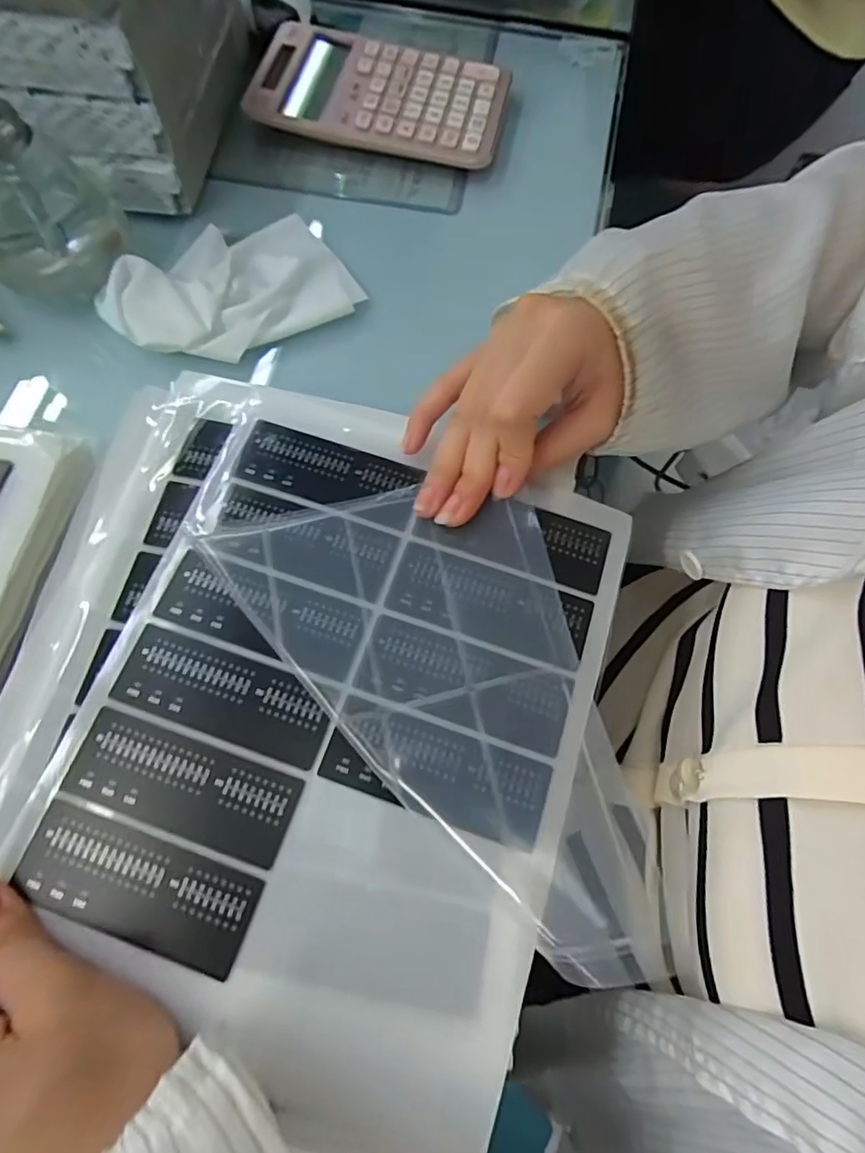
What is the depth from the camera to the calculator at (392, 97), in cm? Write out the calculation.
Edge pixels: (254, 71), (501, 126)
Actual size parallel to the image plane ~ 18.4 cm
Size in the image = sqrt((501 - 254)**2 + (126 - 71)**2) = 253 px
Focal length ~ 550 px
Distance = focal length * actual size / size in the image = 550 * 18.4 / 253 = 40.0 cm
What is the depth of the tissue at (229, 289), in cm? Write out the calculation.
Edge pixels: (114, 331), (336, 256)
Actual size parallel to the image plane ~ 14.1 cm
Size in the image = sqrt((336 - 114)**2 + (331 - 256)**2) = 234 px
Distance = focal length * actual size / size in the image = 550 * 14.1 / 234 = 33.1 cm
